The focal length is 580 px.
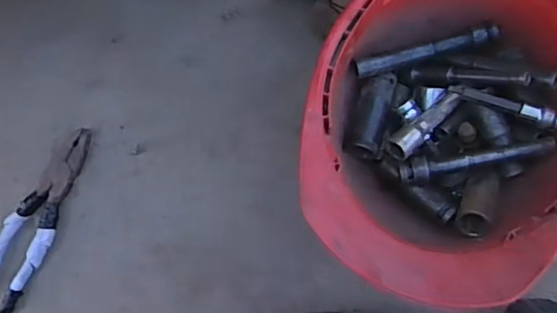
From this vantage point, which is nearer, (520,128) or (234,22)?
(520,128)

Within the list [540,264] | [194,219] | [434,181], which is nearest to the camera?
[540,264]

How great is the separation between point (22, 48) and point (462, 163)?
1.512 ft

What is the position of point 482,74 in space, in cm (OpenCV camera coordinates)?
(17.1, -6.9, 47.7)

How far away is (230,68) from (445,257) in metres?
0.296

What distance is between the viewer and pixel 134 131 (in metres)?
0.599

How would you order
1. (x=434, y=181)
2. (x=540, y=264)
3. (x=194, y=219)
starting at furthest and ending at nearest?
1. (x=194, y=219)
2. (x=434, y=181)
3. (x=540, y=264)

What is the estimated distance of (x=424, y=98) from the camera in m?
0.515

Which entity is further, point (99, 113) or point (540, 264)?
point (99, 113)

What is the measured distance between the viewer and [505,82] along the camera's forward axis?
456 millimetres

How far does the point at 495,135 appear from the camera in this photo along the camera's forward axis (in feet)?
1.583

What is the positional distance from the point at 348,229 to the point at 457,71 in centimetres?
18.5

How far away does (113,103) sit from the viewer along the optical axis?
60.5cm

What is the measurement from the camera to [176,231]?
586 mm

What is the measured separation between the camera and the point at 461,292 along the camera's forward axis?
0.387 metres

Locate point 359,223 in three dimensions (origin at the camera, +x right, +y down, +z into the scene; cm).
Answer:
(5.8, 4.8, 40.7)

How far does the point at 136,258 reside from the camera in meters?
0.592

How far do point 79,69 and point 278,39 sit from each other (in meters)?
0.212

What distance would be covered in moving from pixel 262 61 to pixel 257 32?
0.097 ft

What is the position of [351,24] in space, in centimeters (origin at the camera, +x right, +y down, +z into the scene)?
(5.8, -10.5, 45.8)

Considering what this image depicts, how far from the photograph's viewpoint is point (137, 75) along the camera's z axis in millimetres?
601

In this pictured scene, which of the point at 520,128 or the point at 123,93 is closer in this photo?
the point at 520,128

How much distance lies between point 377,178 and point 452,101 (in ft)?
0.304
